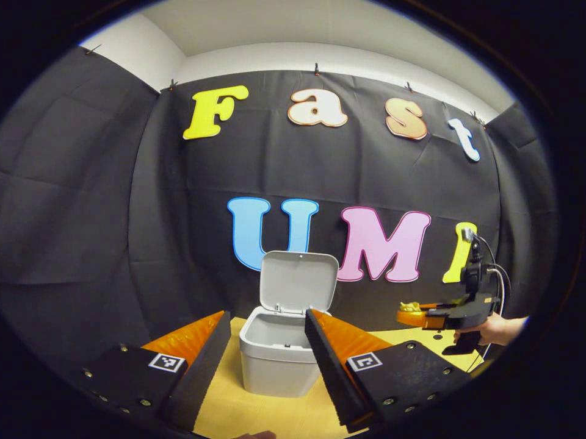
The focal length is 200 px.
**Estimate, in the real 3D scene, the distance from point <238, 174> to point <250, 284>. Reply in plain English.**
The estimated distance from point <250, 284> to point <238, 174> is 492 mm.

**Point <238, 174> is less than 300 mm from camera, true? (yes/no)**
no

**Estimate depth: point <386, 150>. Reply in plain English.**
By my estimate, point <386, 150> is 656 mm from the camera.

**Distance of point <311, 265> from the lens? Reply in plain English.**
Relative to the camera, point <311, 265> sits at a depth of 469 mm.

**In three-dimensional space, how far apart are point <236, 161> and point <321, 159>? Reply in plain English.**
Going straight from point <236, 161> to point <321, 159> covers 321 mm.

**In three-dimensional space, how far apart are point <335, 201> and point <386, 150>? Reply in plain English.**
From point <335, 201> to point <386, 150> it is 313 mm.

